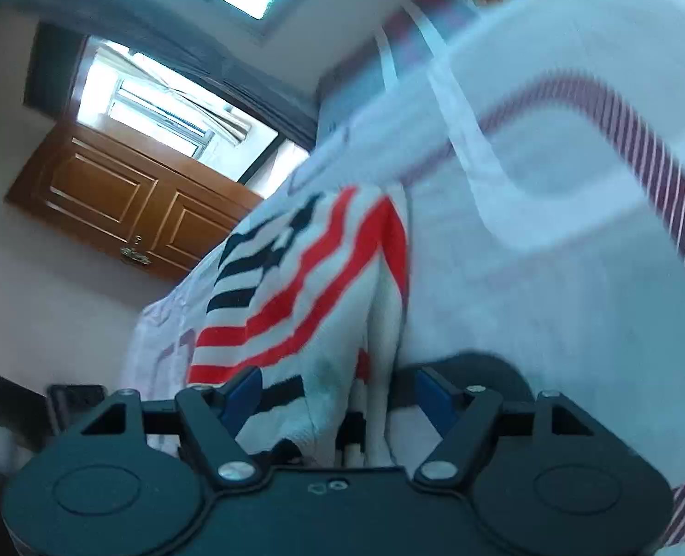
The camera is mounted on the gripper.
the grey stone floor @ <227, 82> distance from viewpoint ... Not in frame.
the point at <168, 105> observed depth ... 10 feet.
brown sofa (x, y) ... No brown sofa in this image.
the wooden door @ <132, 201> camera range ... 6 feet.
